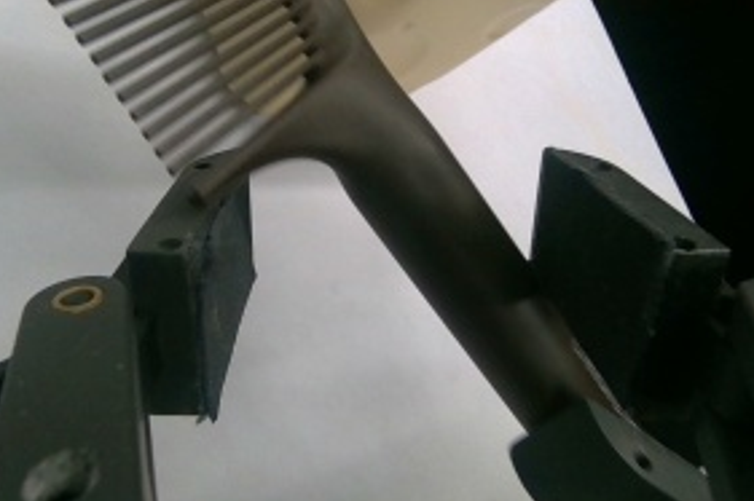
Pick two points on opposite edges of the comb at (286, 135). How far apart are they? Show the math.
True size: about 3.2 cm
Endpoints: (202, 197), (382, 66)
Size in the image = sqrt((382 - 202)^2 + (197 - 66)^2) = 223 px
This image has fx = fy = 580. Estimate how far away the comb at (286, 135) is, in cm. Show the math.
Distance from the camera = focal length * true size / size in the image = 580 * 3.2 / 223 = 8.3 cm
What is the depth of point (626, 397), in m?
0.08
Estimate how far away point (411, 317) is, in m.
0.23
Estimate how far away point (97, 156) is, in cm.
17.0
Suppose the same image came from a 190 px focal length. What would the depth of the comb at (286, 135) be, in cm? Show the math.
Distance from the camera = focal length * true size / size in the image = 190 * 3.2 / 223 = 2.7 cm
